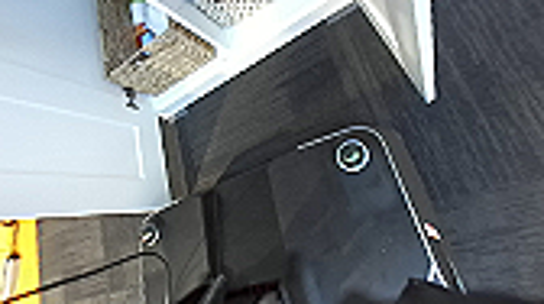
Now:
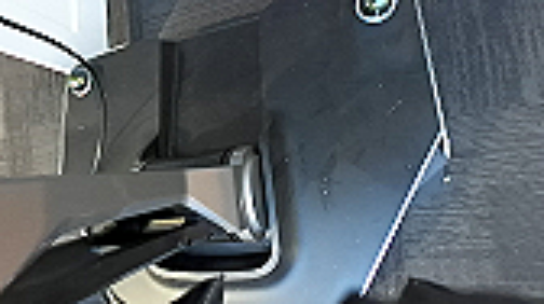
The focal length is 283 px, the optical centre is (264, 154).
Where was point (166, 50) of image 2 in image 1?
[207, 199]
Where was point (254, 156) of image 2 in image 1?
[277, 303]
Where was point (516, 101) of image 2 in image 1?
[538, 183]
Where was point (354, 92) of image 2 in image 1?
[351, 232]
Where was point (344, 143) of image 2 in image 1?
[352, 279]
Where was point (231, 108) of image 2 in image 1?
[261, 245]
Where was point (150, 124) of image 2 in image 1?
[202, 266]
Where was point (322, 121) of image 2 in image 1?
[330, 259]
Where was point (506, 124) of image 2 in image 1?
[536, 207]
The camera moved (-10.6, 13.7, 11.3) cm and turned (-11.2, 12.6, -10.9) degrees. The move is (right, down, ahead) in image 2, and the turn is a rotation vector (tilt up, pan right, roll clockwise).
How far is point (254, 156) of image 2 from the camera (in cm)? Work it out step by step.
Match in image 1: (277, 303)
Lens distortion: small
Without the rotation = (277, 303) rotated by (11.2, -12.6, 10.9) degrees = (194, 235)
Disparity in y = 235 − 156 = 79 px
Pixels from centre = 235 − 154 = 81 px
Depth = (focal length × move down − pixels from centre × move ahead) ÷ disparity = (283 × 13.7 − 81 × 11.3) ÷ 79 = (3877.1 − 915.3) ÷ 79 = 2961.8 ÷ 79 = 37.5 cm
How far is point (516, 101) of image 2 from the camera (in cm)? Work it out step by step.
Match in image 1: (538, 183)
Lens distortion: small
Without the rotation = (538, 183) rotated by (11.2, -12.6, 10.9) degrees = (431, 165)
Disparity in x = 431 − 516 = -85 px
Pixels from centre = 431 − 264 = 167 px
Depth = (focal length × move right − pixels from centre × move ahead) ÷ disparity = (283 × (-10.6) − 167 × 11.3) ÷ (-85) = (-2999.8 − 1887.1) ÷ (-85) = -4886.9 ÷ (-85) = 57.5 cm
